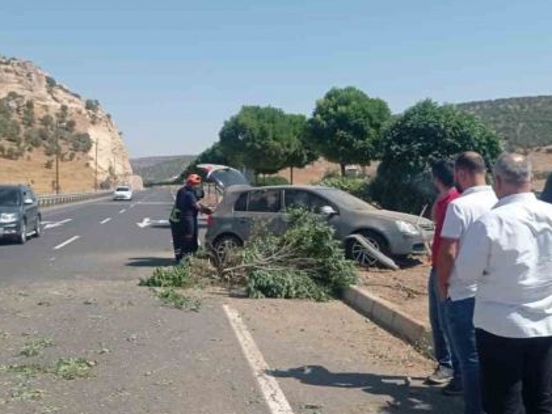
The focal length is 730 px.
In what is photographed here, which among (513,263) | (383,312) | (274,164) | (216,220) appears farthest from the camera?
(274,164)

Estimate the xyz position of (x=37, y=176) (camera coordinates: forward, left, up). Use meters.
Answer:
(71.06, 23.54, 3.04)

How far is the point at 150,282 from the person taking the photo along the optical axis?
1166 centimetres

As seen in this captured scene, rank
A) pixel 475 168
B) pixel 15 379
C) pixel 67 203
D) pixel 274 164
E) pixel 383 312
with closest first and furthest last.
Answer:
pixel 475 168 → pixel 15 379 → pixel 383 312 → pixel 67 203 → pixel 274 164

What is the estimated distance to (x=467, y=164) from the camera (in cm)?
515

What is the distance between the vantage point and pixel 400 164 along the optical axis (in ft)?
77.7

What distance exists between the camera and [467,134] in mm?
22989

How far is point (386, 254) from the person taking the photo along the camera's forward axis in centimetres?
1355

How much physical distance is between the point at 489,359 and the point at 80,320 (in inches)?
236

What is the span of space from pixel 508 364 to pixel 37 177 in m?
71.0

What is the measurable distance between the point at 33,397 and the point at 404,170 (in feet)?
62.3

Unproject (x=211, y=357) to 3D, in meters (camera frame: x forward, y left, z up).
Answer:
(7.15, 0.63, -1.46)

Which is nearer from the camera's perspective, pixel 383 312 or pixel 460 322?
pixel 460 322

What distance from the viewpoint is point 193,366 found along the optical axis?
22.2 feet

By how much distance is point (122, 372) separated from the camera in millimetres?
6464

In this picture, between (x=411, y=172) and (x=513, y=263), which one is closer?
(x=513, y=263)

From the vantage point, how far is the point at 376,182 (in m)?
24.7

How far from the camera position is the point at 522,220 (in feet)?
13.2

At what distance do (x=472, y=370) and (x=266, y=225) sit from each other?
8594mm

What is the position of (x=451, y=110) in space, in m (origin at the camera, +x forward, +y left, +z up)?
(23.78, -5.56, 3.06)

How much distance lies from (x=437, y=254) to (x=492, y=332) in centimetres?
132

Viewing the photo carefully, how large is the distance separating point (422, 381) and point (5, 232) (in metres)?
14.7
